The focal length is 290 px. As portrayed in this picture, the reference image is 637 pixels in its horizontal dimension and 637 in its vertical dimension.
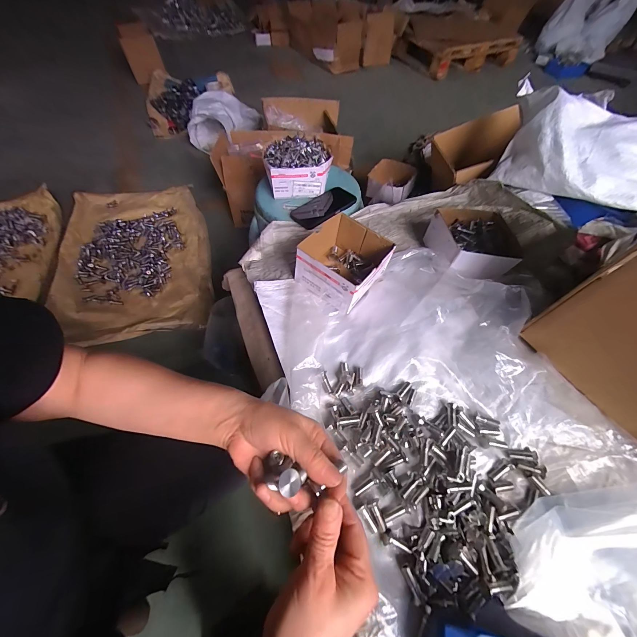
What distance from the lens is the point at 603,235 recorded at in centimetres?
55.7

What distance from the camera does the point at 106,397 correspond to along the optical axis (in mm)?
288

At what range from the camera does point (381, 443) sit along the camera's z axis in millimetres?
415

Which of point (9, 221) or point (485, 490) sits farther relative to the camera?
point (9, 221)

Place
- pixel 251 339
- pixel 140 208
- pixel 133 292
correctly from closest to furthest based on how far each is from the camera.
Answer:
pixel 251 339, pixel 133 292, pixel 140 208

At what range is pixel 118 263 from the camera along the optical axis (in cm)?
102.2

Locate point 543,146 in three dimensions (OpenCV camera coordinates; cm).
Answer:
(51.1, -39.0, 66.1)

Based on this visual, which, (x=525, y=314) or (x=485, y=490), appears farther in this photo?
(x=525, y=314)

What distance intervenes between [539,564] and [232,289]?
2.000 ft

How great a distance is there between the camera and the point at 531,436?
0.43 meters

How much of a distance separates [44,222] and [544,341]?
1630 millimetres

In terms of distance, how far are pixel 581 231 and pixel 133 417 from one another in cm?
80.6

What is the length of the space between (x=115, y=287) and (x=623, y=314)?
48.65 inches

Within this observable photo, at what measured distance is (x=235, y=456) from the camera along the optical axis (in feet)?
0.86

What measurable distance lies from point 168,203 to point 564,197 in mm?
1350

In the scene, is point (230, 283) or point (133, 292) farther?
point (133, 292)

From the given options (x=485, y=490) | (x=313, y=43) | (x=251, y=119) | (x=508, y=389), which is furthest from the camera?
(x=313, y=43)

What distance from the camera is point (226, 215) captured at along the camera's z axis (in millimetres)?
1225

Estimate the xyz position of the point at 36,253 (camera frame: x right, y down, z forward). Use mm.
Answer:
(-1002, -229, 1033)

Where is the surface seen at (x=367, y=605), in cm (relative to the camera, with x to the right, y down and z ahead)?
(3.5, 20.1, 20.4)

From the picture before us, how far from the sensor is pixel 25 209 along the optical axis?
114.5 cm

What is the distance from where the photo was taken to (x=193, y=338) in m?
0.87

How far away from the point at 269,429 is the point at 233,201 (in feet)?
3.39
